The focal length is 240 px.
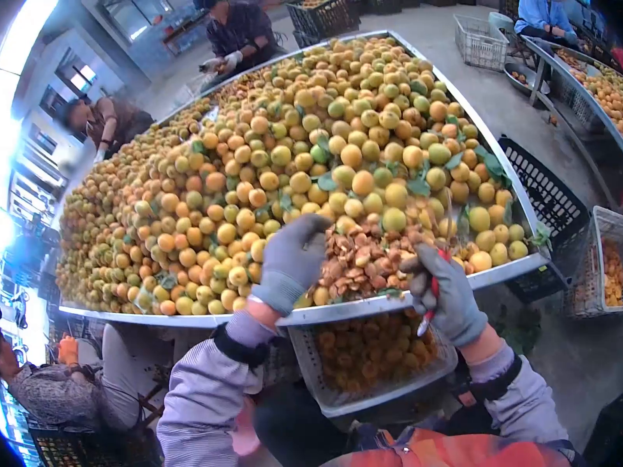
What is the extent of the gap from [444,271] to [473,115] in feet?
1.54

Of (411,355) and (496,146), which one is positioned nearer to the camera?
(496,146)

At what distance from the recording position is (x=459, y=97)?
18.89 inches

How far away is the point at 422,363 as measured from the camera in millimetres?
550

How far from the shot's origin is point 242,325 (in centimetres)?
23.4

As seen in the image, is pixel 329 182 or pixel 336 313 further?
pixel 329 182

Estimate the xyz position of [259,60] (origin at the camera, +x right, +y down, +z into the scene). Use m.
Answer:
(-0.306, -1.020, 1.113)

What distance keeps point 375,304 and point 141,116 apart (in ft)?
6.77

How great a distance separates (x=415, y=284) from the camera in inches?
10.79

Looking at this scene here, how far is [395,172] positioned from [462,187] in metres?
0.14

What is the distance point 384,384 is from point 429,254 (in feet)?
1.57

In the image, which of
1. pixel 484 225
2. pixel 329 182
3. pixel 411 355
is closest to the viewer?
pixel 484 225

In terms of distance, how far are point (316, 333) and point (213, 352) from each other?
0.53 metres

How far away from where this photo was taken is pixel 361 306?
1.209 ft

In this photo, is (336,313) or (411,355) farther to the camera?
(411,355)

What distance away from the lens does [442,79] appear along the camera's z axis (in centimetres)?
52.4

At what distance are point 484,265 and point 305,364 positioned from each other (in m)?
0.47

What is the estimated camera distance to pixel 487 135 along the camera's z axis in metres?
0.42

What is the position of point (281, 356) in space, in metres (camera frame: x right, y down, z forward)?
(-0.093, 0.388, 0.680)

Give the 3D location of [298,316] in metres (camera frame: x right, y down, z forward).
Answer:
(-0.022, 0.141, 0.392)

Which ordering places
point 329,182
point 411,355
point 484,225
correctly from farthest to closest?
point 411,355
point 329,182
point 484,225

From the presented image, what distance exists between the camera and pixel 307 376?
51.3 centimetres

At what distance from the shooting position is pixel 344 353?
2.054 feet
